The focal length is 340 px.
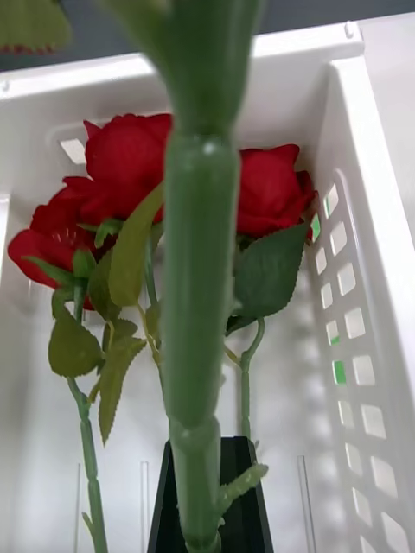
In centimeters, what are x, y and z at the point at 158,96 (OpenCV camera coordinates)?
(-2.7, -11.0, 20.4)

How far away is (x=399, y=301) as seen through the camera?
15.1 cm

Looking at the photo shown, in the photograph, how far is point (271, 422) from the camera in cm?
23.8

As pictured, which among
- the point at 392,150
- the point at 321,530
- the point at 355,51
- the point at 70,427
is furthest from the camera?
the point at 392,150

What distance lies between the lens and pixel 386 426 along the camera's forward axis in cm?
16.4

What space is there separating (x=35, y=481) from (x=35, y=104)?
26.3cm

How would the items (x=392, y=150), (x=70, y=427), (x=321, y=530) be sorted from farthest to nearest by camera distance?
(x=392, y=150)
(x=70, y=427)
(x=321, y=530)

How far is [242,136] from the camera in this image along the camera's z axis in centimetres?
23.5

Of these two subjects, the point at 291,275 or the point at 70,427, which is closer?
the point at 291,275

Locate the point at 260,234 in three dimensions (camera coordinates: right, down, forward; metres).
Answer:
(0.037, -0.028, 0.218)

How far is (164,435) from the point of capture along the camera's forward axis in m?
0.24

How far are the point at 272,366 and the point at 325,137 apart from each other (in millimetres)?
160

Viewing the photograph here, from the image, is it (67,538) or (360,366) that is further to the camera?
(67,538)

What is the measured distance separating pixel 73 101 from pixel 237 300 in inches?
6.29

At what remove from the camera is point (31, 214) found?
0.989ft

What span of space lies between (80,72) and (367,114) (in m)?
0.17

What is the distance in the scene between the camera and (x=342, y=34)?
0.602 ft

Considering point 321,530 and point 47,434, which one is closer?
point 321,530

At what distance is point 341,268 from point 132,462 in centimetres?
19.7

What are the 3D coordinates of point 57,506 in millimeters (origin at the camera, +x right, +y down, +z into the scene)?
(-105, 166, 242)

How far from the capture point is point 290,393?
0.793 ft

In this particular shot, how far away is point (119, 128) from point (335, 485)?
266 mm

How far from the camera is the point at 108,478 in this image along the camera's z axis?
9.54 inches
